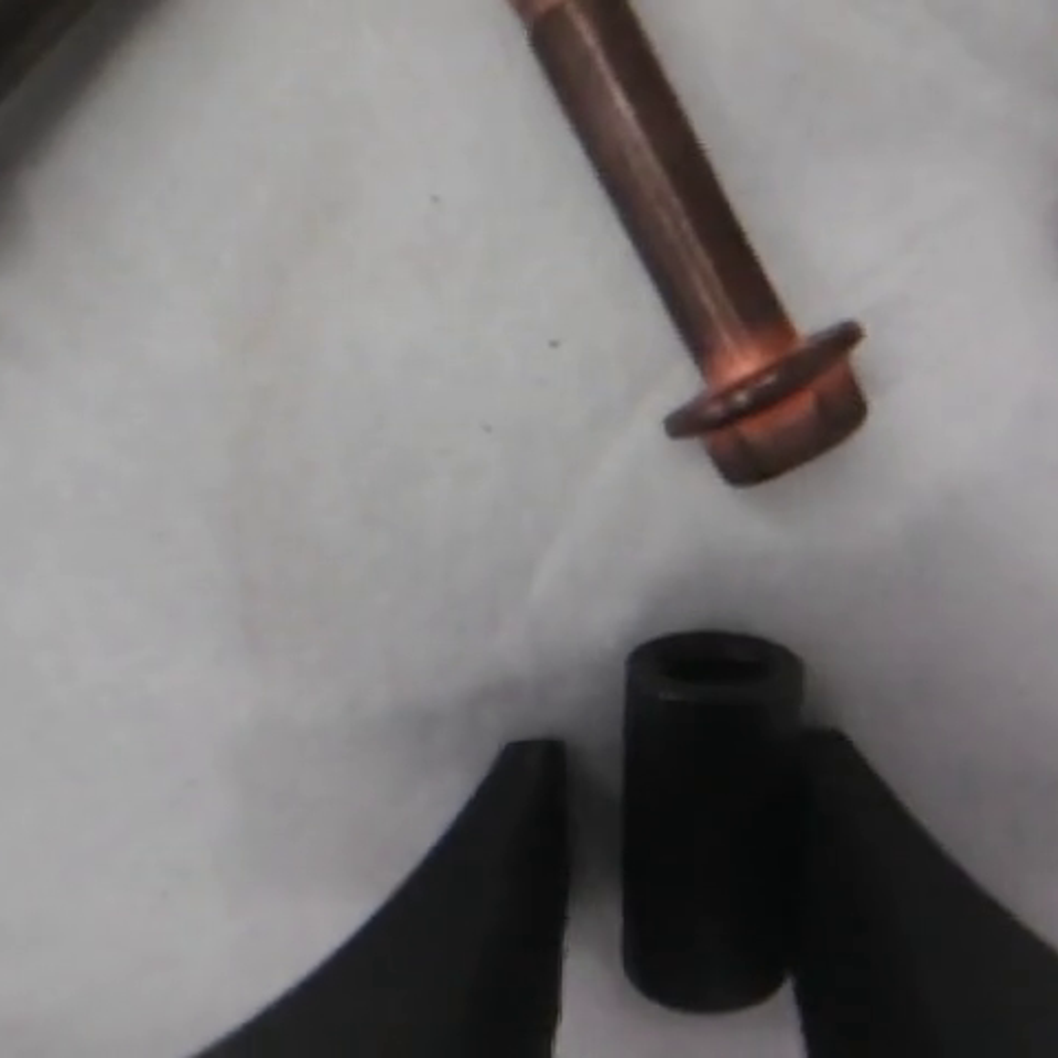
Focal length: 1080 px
The black sleeve has a depth from the camera of 0.101 metres.
Width-wise, the black sleeve comes in at 0.017 metres.
The z-distance from the camera to the copper bolt is 0.094 metres.
Measured along its longest side, the black sleeve is about 0.036 metres.
